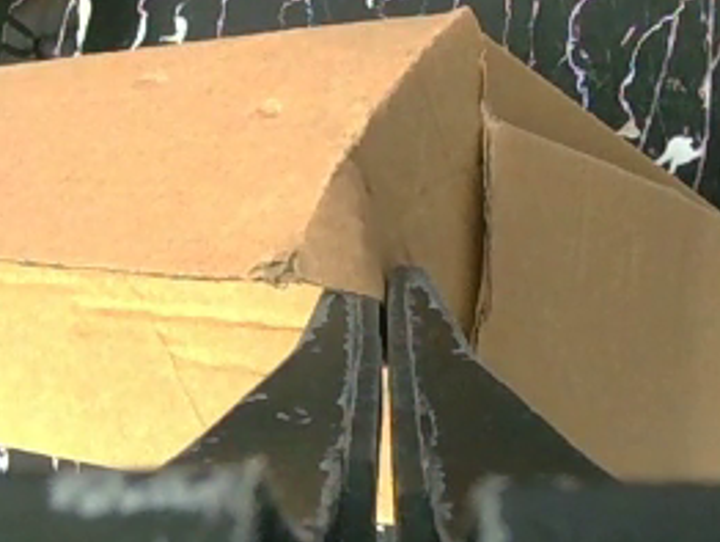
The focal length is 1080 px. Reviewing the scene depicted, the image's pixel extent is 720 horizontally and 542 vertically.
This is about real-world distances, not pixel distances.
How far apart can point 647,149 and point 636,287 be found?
0.148 meters

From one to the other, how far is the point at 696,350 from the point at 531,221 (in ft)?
0.255

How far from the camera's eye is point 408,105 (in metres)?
0.142

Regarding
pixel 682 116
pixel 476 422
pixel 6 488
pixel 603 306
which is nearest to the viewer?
pixel 6 488

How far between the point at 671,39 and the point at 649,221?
0.494ft

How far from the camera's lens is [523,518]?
0.034 metres

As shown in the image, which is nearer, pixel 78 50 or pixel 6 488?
pixel 6 488

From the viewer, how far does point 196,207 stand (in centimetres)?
13.5

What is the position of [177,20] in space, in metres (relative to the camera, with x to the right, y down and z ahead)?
(-0.080, -0.110, 0.467)

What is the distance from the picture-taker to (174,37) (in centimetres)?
46.6

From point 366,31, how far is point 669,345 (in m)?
0.093

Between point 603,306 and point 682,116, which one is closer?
point 603,306

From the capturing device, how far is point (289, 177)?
0.132 m

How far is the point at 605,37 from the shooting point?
344 millimetres

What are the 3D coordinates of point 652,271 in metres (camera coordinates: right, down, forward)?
(0.055, 0.000, 0.202)

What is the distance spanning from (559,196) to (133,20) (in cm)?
35.6

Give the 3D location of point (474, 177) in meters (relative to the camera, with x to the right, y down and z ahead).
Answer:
(0.017, -0.014, 0.156)

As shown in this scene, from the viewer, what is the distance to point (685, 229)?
8.56 inches

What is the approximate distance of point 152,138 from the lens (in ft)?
0.524

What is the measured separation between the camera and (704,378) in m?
0.230

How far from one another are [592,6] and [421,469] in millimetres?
292

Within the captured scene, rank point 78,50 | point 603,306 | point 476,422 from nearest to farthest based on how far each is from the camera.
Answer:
point 476,422 < point 603,306 < point 78,50
